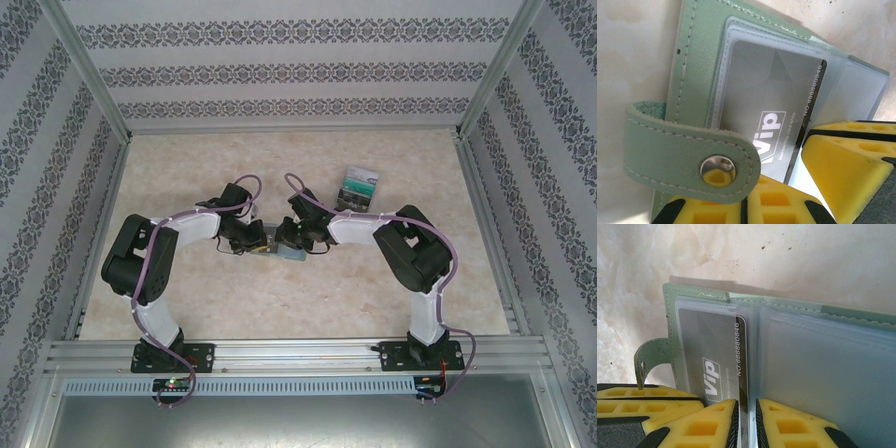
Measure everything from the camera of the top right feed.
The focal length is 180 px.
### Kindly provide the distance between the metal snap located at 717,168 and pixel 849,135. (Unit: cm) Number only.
8.3

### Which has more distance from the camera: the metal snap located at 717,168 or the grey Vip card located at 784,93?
grey Vip card

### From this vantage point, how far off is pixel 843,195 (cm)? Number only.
7.8

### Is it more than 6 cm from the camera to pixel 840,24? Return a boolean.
True

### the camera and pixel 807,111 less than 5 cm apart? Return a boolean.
False

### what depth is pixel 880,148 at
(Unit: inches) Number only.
3.3

